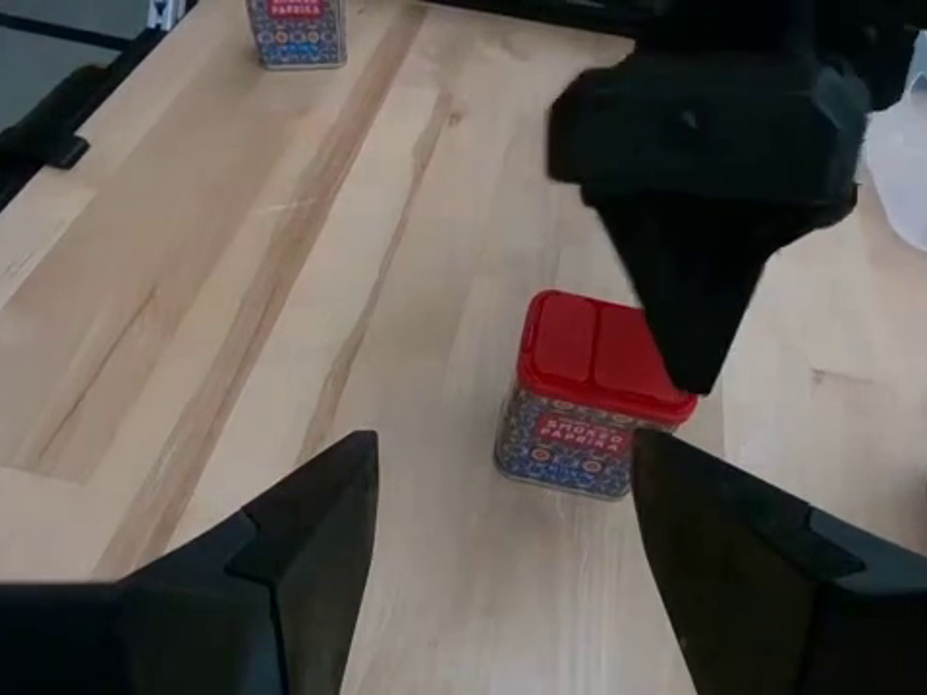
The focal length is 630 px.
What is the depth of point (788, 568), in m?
0.064
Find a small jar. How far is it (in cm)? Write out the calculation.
Pixel: (591, 392)
Edges: (517, 379), (684, 420)
Size in the image = √((684 − 517)² + (420 − 379)²) = 172 px
Actual size ≈ 6.0 cm
Distance = focal length × actual size ÷ size in the image = 630 × 6.0 ÷ 172 = 22.0 cm
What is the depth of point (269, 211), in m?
0.376
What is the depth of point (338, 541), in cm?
8.1
